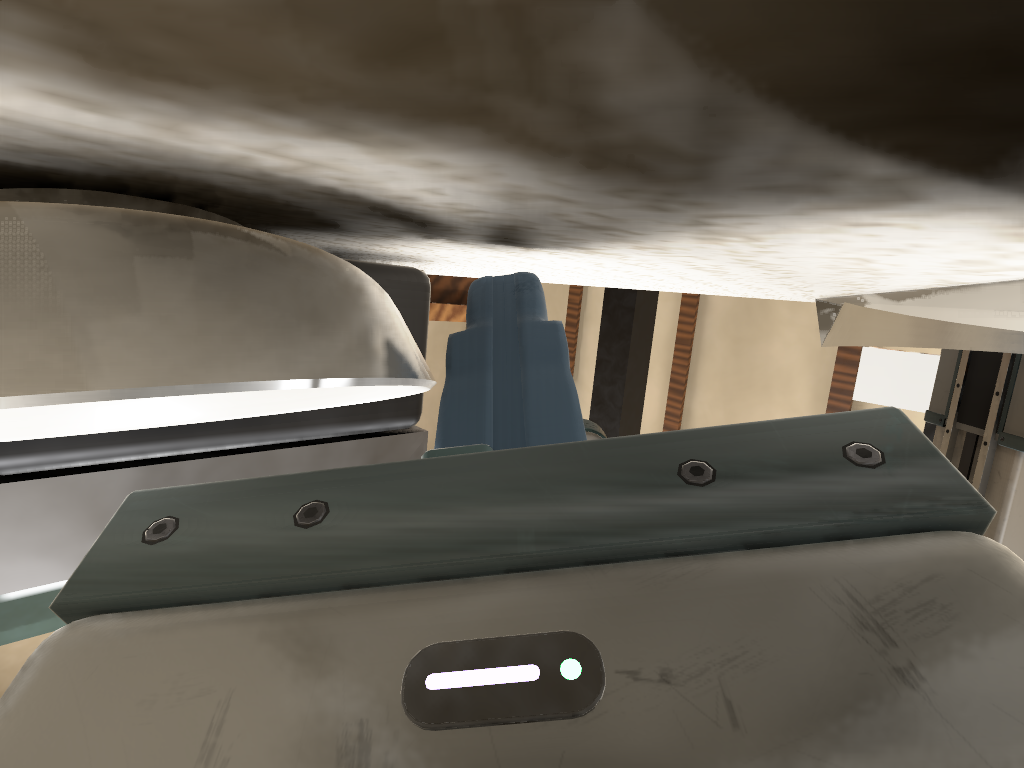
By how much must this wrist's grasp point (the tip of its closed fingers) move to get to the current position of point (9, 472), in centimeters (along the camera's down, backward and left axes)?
(5.3, -3.0, 17.2)

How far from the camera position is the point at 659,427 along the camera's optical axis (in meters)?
3.566

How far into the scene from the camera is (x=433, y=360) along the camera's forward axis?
4739 millimetres

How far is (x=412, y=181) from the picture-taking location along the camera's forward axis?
0.071m

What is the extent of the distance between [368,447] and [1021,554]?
767 mm

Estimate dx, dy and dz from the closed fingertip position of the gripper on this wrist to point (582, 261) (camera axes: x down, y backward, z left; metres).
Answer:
(-0.018, -0.024, -0.025)

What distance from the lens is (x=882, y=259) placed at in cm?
10.4

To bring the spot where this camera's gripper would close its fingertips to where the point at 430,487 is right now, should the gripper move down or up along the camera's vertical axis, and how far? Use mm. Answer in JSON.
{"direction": "down", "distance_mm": 37}

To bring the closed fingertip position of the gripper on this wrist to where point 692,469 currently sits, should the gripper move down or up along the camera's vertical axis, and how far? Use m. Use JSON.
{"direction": "down", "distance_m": 0.034}

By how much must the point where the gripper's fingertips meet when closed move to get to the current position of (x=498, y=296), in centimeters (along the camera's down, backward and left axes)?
(0.0, 1.7, 0.2)

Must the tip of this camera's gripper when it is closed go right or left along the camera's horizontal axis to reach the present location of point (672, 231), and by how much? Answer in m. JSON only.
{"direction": "right", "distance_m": 0.028}

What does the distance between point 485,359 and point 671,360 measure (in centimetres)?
351.3

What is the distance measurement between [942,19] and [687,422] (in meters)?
3.572

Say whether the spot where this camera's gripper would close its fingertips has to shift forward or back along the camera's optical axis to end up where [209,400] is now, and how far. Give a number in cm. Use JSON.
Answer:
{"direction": "forward", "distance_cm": 5.3}

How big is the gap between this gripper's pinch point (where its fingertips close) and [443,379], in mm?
4726

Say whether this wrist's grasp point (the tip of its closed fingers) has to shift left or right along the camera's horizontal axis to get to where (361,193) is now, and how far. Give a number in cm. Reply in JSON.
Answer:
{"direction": "left", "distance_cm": 2.2}

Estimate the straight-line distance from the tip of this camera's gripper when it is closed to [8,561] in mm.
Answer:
195

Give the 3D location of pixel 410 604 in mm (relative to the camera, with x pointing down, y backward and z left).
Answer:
(24, -60, 11)

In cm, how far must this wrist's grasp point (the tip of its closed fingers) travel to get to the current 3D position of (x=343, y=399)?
8.4

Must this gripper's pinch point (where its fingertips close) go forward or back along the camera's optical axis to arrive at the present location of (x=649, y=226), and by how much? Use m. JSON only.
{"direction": "back", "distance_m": 0.072}
